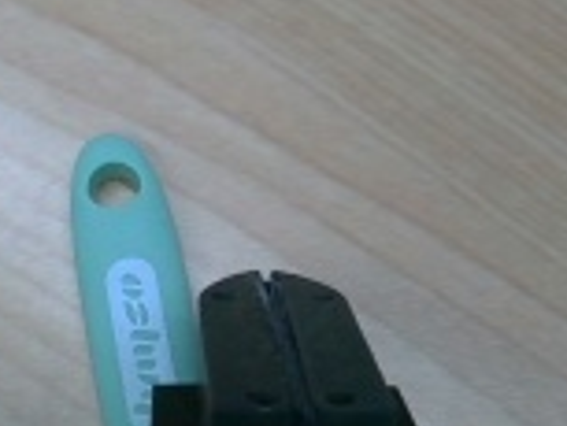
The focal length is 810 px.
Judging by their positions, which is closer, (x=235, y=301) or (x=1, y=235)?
(x=235, y=301)

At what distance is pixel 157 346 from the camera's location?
0.090m

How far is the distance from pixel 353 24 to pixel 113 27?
0.038m

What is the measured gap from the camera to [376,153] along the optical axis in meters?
0.124

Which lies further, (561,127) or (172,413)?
(561,127)

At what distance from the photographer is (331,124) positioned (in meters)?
0.126

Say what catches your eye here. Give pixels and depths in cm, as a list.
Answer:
- teal handle (127, 272): 10.7 cm

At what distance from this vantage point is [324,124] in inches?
4.95

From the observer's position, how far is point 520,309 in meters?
0.117

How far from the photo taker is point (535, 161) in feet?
0.414

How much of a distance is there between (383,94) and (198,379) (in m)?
0.060

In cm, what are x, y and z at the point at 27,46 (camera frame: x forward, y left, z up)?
(12.6, 4.1, 2.6)

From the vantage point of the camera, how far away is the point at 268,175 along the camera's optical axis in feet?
0.399

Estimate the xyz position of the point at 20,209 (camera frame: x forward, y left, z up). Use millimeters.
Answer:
(116, 39, 1)

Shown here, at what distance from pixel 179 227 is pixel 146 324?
0.025 meters

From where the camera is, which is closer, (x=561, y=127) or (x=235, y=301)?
(x=235, y=301)

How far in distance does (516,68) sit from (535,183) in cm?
1.9

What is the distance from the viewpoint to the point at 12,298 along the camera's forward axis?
0.364 feet
